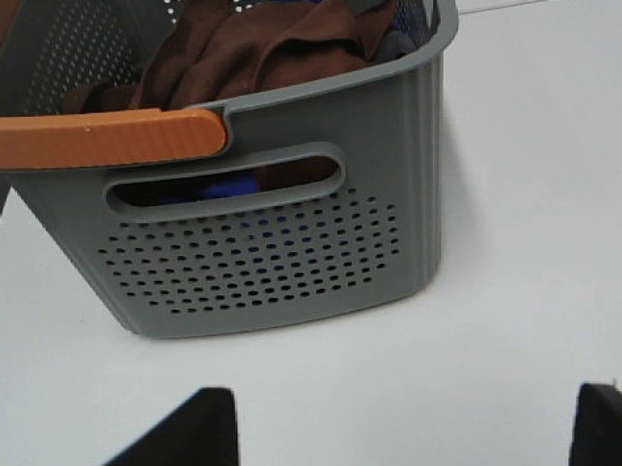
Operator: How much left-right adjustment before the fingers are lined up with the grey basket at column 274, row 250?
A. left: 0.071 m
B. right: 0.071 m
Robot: A.
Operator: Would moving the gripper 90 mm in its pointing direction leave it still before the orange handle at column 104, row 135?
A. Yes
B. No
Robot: A.
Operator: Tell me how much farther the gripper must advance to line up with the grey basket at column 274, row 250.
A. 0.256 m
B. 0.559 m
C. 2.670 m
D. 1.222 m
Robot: A.
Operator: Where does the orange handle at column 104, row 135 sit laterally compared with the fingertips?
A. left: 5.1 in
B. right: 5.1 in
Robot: A.
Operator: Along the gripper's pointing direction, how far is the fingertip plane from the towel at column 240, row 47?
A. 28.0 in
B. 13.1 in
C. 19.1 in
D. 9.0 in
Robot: B.
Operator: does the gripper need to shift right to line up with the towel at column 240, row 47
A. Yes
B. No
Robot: B.
